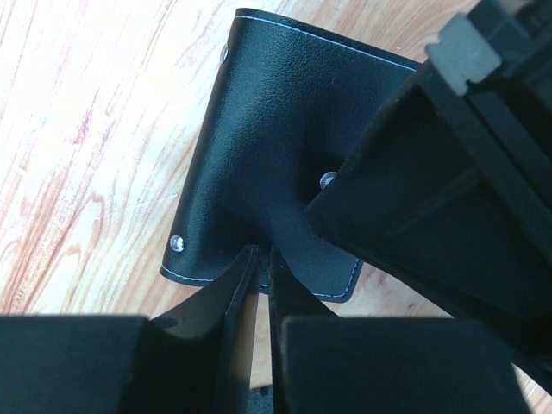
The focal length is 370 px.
**What's the depth of point <59, 145> in this frame? Use cm. Leave out the unit.**
14.0

**How much distance separates the camera from point <412, 28>? Use cm. Leave out the unit.**
15.0

**Looking at this photo, is point <101, 282> or point <287, 52> farther from where the picture was taken?**
point <101, 282>

**Tell me the distance between point <59, 145> and point <287, 52>. Use cm. Leave out the unit.**
9.2

**What distance is point <153, 109> from the camera at? Use cm. Leave out the unit.**
14.2

**What's the range from the camera to point <24, 178>? Use cm. Leave out the unit.**
14.1

